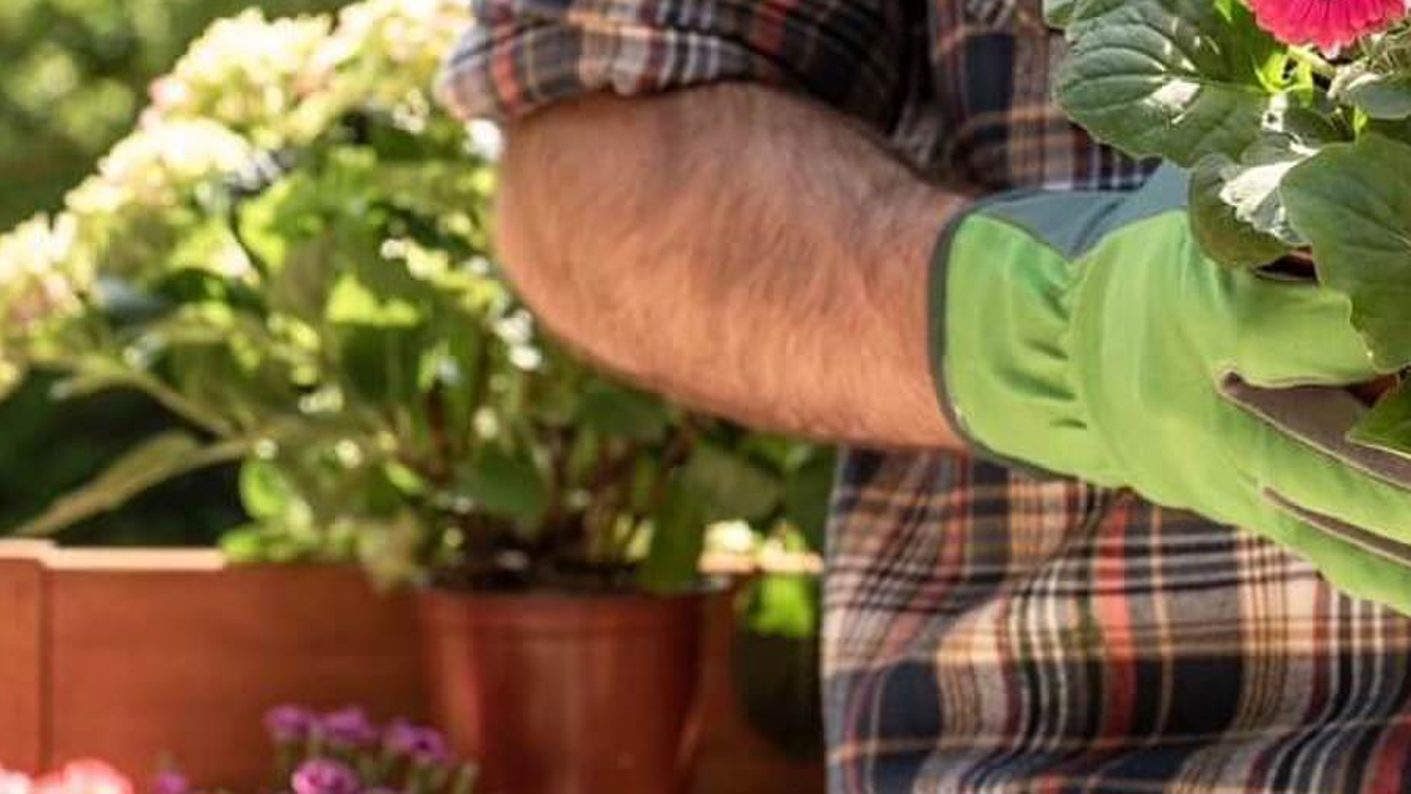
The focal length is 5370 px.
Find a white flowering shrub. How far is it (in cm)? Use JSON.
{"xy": [357, 324], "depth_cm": 201.2}
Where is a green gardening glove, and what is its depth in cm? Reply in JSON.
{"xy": [1201, 398], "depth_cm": 152.8}
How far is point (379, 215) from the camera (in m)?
2.013
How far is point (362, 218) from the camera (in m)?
1.995
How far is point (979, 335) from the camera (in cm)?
161.5
